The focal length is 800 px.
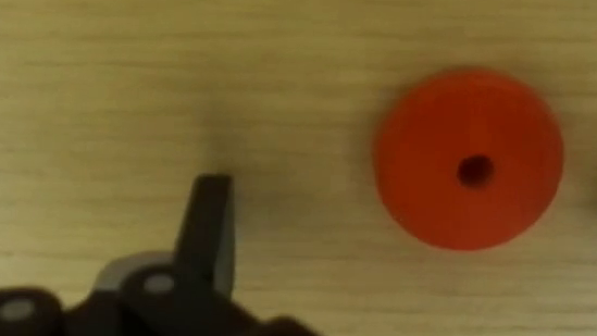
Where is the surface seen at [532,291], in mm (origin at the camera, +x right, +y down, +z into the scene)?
(51, 27, 179)

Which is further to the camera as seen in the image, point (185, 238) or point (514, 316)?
point (514, 316)

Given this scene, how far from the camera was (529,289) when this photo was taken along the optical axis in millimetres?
178

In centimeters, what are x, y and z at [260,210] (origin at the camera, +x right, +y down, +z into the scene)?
(-0.8, 0.9, 16.7)

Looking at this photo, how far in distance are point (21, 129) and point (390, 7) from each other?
0.077 m

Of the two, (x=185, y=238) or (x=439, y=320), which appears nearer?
(x=185, y=238)

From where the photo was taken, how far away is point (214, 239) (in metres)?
0.131

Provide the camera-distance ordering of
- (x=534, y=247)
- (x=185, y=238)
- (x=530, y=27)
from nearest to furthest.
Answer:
(x=185, y=238) < (x=530, y=27) < (x=534, y=247)

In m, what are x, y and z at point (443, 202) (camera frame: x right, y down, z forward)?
(0.028, 0.007, 0.155)

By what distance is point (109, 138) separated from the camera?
0.523ft

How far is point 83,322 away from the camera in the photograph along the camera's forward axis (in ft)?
0.380

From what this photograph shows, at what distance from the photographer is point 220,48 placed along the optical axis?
0.501ft

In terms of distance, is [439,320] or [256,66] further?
[439,320]

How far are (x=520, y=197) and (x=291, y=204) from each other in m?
0.046

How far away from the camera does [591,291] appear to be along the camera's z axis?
0.179 metres

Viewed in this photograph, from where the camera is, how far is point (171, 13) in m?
0.150

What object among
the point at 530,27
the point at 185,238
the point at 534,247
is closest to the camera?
the point at 185,238

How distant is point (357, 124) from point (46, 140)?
62mm

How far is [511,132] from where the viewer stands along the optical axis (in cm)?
15.0

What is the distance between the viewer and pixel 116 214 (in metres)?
0.166

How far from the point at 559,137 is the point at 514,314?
0.047 metres

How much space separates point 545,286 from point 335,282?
0.046 m

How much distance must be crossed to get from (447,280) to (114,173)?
0.075m
